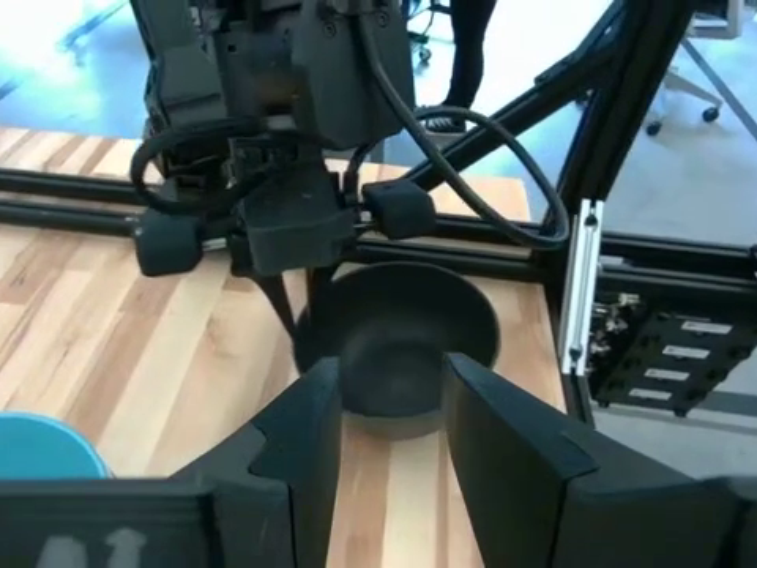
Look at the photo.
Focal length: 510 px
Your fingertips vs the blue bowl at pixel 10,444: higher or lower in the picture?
higher
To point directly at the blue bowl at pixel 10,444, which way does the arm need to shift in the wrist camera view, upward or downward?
down
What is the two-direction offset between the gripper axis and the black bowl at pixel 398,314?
right by 3.8 cm and down by 11.9 cm
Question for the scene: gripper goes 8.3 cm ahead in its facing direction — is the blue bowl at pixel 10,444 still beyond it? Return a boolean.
true
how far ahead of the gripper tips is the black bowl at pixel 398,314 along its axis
31.8 cm
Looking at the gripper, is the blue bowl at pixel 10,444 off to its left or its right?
left
